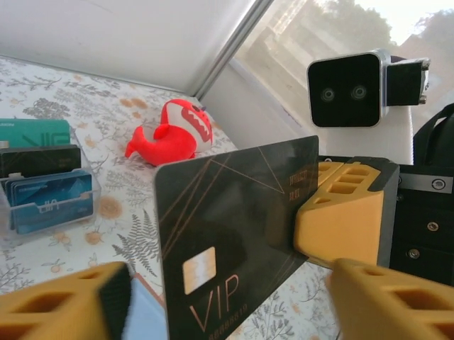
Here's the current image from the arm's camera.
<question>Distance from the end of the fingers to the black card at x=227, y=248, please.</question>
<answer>0.021 m</answer>
